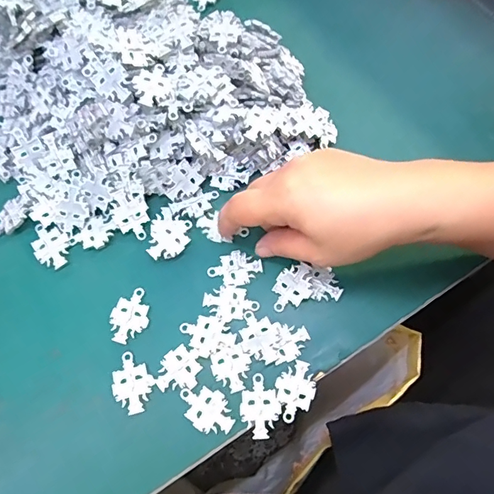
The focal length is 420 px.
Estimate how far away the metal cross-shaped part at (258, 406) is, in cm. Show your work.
Opposite edges: (259, 373), (259, 439)
Real size ≈ 4.2 cm
Size in the image = 439 - 373 = 66 px
Depth = focal length · real size / size in the image = 420 · 4.2 / 66 = 26.7 cm
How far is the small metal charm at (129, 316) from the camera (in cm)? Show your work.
Opposite edges: (141, 288), (115, 342)
Real size ≈ 4.1 cm
Size in the image = √((141 - 115)² + (342 - 288)²) = 60 px
Depth = focal length · real size / size in the image = 420 · 4.1 / 60 = 28.7 cm
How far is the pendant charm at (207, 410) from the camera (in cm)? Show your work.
Opposite edges: (187, 419), (235, 419)
Real size ≈ 3.0 cm
Size in the image = 235 - 187 = 48 px
Depth = focal length · real size / size in the image = 420 · 3.0 / 48 = 26.2 cm
